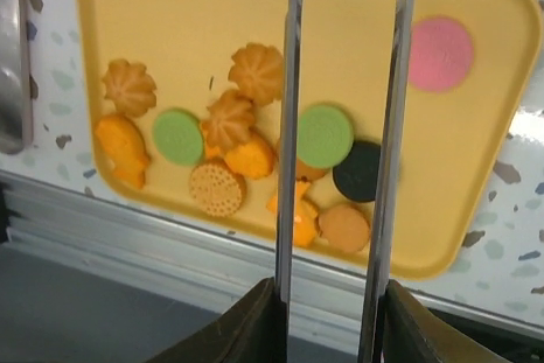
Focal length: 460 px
Query: Imagine showing someone this image flipped left-to-right; which object would they see farther right, the pink disc at (443, 54) or the black disc at (354, 176)?
Result: the black disc
Query: After rotating the picture half a turn, is the orange cookie at (216, 188) on the left or right of the pink disc at (443, 54)?
Result: right
Query: To avoid crossing, the arm entering from the image's left edge should take which object, the green disc at (178, 138) or the black disc at (354, 176)?
Result: the green disc
